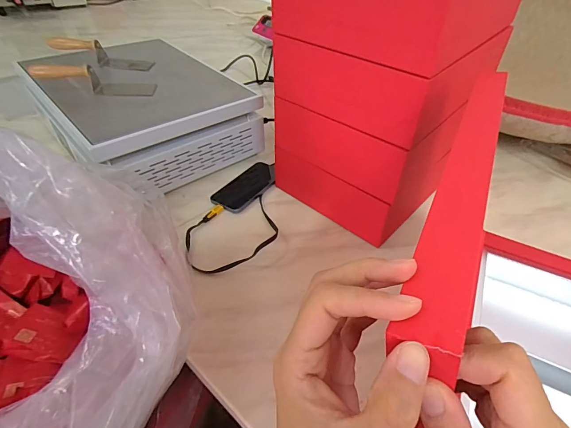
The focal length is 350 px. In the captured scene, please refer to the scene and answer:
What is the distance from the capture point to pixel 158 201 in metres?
0.452

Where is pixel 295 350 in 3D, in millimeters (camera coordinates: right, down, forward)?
(5, 64, 162)

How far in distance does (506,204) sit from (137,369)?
26.31 inches

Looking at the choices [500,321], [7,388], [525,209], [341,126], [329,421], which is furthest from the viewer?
[525,209]

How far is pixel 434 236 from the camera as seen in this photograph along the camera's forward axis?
0.179 metres

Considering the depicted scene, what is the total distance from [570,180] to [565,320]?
1.191ft

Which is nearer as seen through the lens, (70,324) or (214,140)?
(70,324)

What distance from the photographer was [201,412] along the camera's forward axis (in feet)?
1.629

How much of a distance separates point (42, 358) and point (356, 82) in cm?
48.6

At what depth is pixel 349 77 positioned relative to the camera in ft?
1.463

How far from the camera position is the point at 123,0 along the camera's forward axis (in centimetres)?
170.5

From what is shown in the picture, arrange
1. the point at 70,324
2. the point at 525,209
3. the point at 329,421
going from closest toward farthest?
the point at 329,421 < the point at 70,324 < the point at 525,209

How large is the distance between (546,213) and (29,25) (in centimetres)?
190.6

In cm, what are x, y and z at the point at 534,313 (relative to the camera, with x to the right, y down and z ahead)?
(40.0, 16.0, 52.3)

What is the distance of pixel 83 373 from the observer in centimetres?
32.6

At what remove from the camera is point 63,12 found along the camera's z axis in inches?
60.54

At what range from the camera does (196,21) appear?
149.4cm

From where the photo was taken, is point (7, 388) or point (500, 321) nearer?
point (7, 388)

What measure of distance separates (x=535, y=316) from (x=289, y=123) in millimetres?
501

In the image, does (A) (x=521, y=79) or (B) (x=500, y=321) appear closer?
(B) (x=500, y=321)

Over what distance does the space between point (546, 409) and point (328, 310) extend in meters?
0.094

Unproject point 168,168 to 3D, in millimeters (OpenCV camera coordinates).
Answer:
(-203, -80, 629)

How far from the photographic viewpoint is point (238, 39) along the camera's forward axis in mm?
1312
